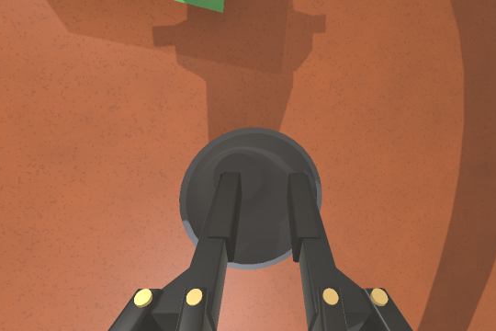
Is the spot at pixel (120,185) on the gripper's right or left side? Left.
What is the depth gap between the gripper fingertips and the cup, along the approach direction only? 6.3 cm.
side-to-side offset of the cup from fingertips Left by 0.7 cm.
How much do the fingers need to go left or right to get in line with the spot at pixel (57,39)? Left by 16.2 cm.
The spot at pixel (57,39) — depth? 17.2 cm.
How much does the wrist need to advance for the fingertips to be even with the spot at pixel (120,185)? 5.1 cm.
